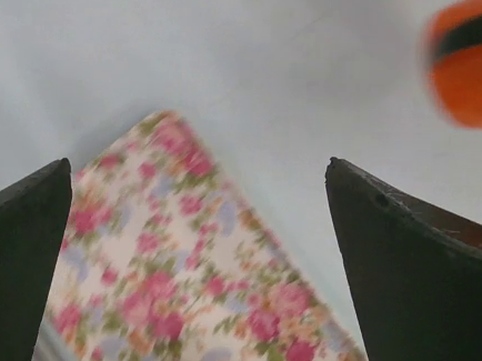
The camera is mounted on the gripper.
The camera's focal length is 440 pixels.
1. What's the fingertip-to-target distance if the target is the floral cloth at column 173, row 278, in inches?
roughly 11 inches
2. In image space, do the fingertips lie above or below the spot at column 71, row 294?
above
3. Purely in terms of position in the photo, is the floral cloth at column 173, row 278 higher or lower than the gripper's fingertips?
lower
